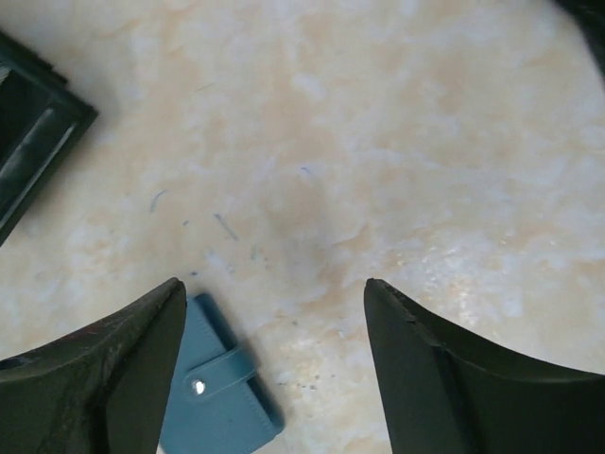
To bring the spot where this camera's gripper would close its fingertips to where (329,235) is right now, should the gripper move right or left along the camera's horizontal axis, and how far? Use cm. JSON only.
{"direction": "right", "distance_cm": 2.7}

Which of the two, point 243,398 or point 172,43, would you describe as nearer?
point 243,398

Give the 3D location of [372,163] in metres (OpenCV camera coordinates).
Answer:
(0.046, -0.042, 0.269)

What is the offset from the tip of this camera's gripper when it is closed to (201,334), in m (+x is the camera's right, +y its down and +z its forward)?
(-0.055, 0.047, 0.111)

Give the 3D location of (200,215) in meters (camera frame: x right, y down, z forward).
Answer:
(-0.071, -0.008, 0.282)

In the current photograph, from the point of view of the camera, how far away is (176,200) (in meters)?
0.286

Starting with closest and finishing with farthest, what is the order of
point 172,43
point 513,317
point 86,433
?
point 86,433
point 513,317
point 172,43

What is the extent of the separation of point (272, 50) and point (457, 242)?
17.8 centimetres

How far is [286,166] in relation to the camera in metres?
0.277

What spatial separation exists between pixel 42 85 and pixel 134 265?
12.9cm

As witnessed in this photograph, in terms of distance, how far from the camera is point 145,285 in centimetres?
28.5

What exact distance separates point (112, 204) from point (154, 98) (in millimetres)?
83

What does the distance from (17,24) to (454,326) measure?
1.264 feet

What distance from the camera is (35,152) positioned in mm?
260

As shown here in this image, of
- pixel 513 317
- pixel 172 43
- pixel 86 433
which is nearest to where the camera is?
pixel 86 433

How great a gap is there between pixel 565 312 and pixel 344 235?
0.140 metres

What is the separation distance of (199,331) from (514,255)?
0.203 meters

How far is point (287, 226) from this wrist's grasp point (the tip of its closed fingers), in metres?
0.128

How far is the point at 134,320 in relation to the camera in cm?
10.0

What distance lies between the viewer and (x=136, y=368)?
97 mm

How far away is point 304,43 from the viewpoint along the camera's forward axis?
0.280 meters

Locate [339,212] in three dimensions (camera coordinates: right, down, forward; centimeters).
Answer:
(2.4, -1.0, 27.0)

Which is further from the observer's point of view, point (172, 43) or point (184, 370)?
point (172, 43)

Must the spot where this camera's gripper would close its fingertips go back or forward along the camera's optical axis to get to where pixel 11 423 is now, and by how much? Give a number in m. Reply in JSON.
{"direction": "back", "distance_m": 0.096}

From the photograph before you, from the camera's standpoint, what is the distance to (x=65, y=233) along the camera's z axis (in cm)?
29.5

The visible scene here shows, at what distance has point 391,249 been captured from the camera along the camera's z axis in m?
0.265
